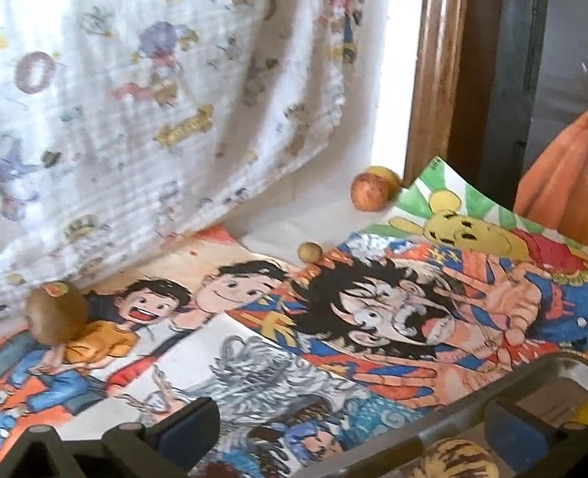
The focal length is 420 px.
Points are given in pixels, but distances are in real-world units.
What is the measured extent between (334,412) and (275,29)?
1.456 ft

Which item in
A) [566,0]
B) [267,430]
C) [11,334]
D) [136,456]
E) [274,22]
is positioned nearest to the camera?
[136,456]

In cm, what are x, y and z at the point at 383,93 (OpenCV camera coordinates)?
(15.5, -27.1, 72.5)

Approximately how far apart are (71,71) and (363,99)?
51.3 centimetres

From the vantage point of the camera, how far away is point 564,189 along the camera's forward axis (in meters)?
0.743

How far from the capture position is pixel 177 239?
0.466 meters

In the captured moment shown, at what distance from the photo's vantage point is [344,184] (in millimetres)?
724

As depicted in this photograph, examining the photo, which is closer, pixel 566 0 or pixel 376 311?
pixel 376 311

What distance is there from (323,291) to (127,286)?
0.214 meters

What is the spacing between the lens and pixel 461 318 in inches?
15.63

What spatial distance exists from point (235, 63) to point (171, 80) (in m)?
0.080

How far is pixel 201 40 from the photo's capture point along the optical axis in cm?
38.7

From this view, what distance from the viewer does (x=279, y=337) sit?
358 millimetres

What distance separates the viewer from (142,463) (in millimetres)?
73

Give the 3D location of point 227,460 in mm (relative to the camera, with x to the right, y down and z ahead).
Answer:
(-46, 137, 236)

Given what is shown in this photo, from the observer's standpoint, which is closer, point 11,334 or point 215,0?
point 11,334

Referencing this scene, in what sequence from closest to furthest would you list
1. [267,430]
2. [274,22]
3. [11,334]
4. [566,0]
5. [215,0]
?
[267,430] < [11,334] < [215,0] < [274,22] < [566,0]

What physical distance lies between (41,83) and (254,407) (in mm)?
313

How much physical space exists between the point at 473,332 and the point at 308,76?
1.241ft

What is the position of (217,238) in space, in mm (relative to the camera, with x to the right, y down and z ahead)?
(-97, -2, 521)

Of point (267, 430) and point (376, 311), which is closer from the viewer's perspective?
point (267, 430)

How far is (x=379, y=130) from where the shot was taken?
2.465 ft

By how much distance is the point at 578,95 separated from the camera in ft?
2.185
